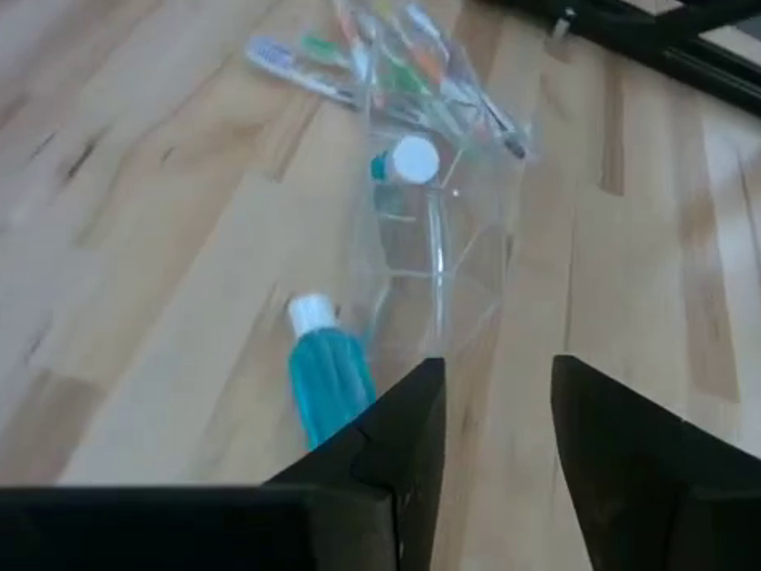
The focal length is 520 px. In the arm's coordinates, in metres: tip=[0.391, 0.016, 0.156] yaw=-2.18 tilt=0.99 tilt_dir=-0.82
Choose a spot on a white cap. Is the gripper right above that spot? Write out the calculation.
White cap: pixel (311, 310)
Where the gripper would land: (372, 526)
Gap right in the picture ≈ -0.043 m
Gap up in the picture ≈ 0.099 m
Picture right, in the arm's axes = (cos(yaw), sin(yaw)) = (cos(-2.18), sin(-2.18)) = (-0.572, -0.820)
Picture up, in the arm's axes = (-sin(yaw), cos(yaw)) = (0.820, -0.572)
Move = gap right × picture right + gap up × picture up = -0.043 × (-0.572, -0.820) + 0.099 × (0.820, -0.572) = (0.106, -0.021) m
Goal = tip + move = (0.391, 0.016) + (0.106, -0.021) = (0.497, -0.005) m
Distance to move = √(0.106² + (-0.021)²) = 0.108 m
Lined up (within 0.02 m)? 0.108 ≥ 0.02, so no
